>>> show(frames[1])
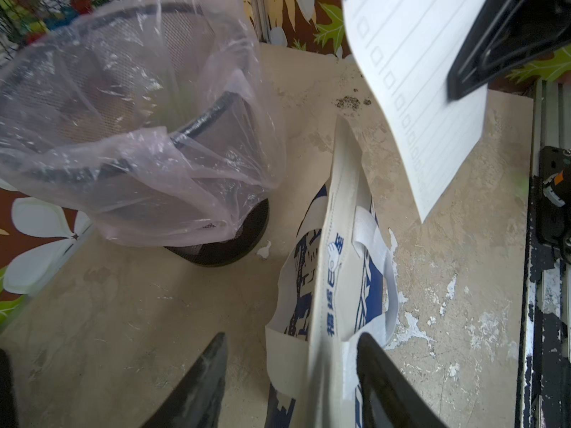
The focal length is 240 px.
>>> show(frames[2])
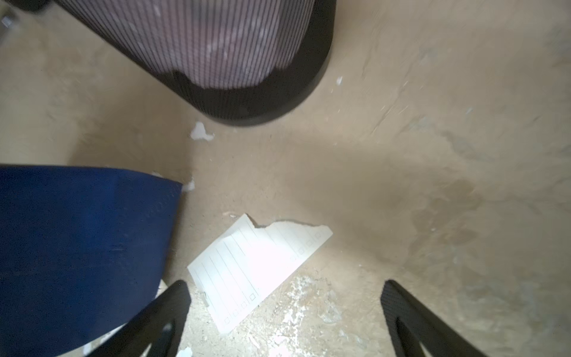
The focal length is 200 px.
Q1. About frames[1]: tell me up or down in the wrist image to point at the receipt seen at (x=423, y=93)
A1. Up

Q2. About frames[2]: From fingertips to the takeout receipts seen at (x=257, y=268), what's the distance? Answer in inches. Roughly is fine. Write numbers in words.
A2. Four inches

